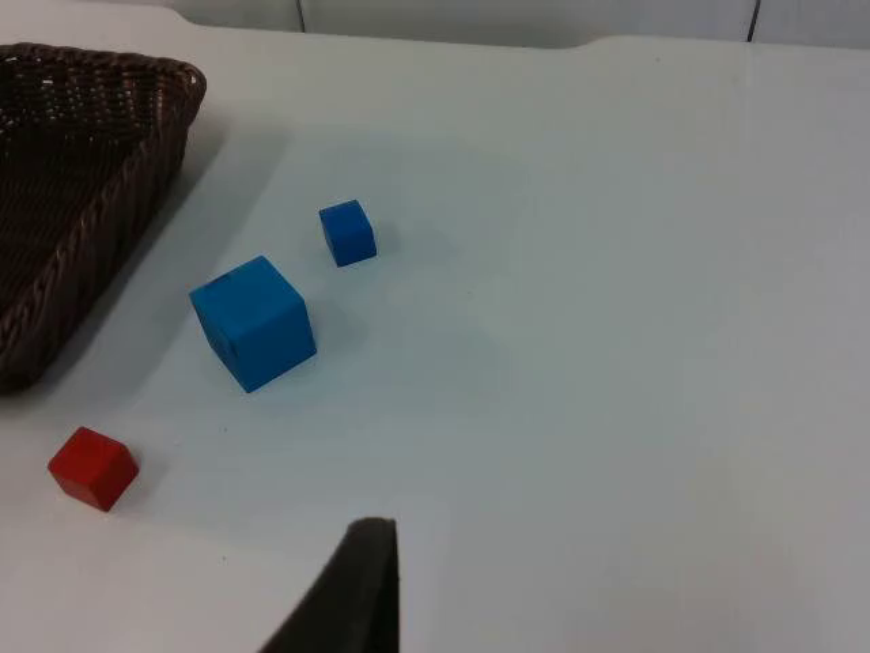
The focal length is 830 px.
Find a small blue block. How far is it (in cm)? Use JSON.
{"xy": [347, 234], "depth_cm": 54.3}
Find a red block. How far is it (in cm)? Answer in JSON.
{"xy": [91, 467], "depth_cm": 43.4}
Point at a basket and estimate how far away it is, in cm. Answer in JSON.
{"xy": [137, 177], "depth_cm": 53.2}
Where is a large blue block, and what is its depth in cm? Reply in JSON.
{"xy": [252, 323], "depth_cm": 46.1}
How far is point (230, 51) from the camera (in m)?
0.74
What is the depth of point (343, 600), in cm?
9.0
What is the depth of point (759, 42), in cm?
70.7
